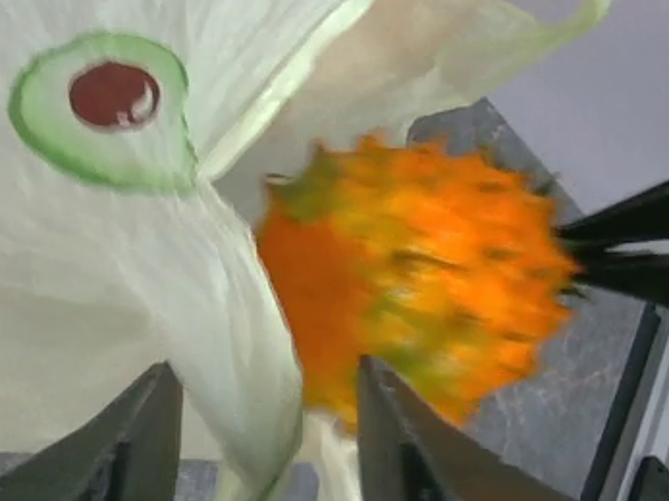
Input: Work out how far the pineapple located at <419, 270> is from the camera's viewpoint.
Output: About 21.2 centimetres.
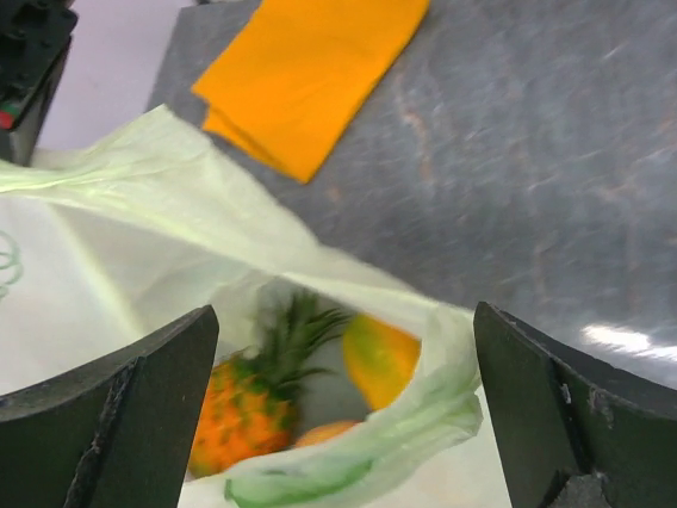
Input: Work out how far the pineapple located at <242, 404> is from the camera's viewpoint.
Output: About 43.2 centimetres.
